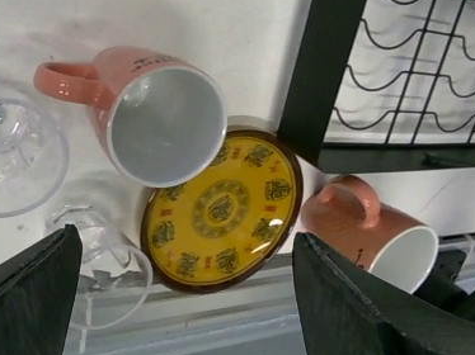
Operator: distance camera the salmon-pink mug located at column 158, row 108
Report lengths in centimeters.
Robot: The depth is 28.7 cm.
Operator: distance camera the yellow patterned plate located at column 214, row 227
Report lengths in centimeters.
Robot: The depth is 42.2 cm.
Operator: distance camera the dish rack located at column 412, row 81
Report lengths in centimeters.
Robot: The depth is 43.5 cm.
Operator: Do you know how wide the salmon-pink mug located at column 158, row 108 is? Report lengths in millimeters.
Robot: About 57 mm across.
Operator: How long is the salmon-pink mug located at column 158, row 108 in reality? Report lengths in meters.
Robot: Approximately 0.094 m.
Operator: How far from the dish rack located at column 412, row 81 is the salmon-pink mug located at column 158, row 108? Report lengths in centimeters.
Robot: Roughly 26.1 cm.
